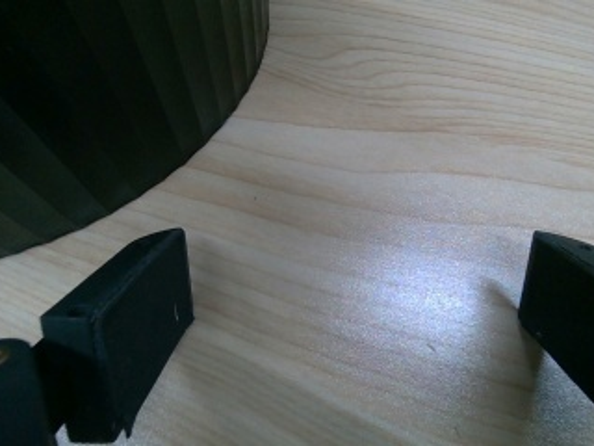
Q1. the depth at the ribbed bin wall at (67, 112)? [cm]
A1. ~8.5 cm

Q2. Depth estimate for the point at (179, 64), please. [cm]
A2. ~9.9 cm

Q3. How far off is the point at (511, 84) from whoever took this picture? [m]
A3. ~0.134 m

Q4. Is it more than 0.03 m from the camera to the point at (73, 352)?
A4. yep

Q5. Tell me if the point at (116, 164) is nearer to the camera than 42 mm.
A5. nope

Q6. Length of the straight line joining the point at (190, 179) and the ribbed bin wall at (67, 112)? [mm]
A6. ~40 mm

